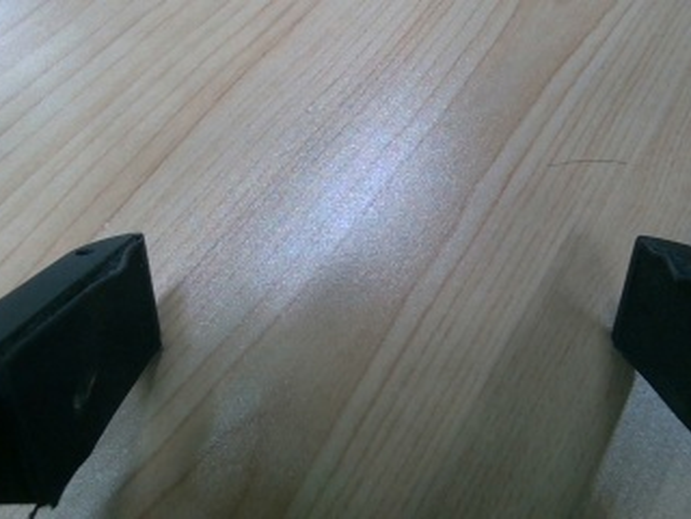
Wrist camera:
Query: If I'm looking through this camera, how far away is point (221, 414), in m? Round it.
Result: 0.09 metres
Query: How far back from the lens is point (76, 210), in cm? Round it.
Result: 11 centimetres
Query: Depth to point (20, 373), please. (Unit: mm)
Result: 56 millimetres
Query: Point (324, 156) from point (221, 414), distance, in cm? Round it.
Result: 6 centimetres
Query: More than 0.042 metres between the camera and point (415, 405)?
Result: yes
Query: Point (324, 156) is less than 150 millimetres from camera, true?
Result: yes
